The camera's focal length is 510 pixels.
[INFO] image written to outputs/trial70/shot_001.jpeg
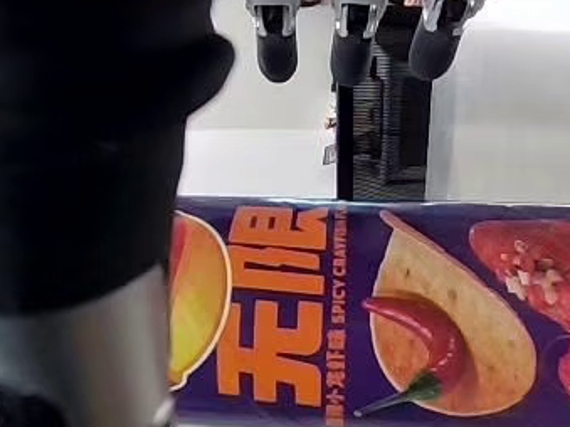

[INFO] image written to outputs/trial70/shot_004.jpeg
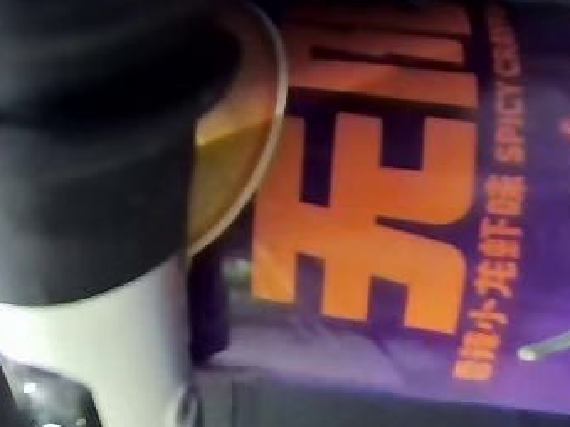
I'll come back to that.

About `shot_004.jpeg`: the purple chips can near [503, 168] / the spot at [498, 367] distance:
0.031m
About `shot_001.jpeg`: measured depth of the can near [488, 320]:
0.125m
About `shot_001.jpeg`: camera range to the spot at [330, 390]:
0.127m
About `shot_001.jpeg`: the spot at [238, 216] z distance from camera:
0.136m
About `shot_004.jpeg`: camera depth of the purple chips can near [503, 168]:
0.073m
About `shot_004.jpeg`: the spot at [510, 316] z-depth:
0.077m
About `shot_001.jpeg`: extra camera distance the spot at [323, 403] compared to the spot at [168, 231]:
0.058m
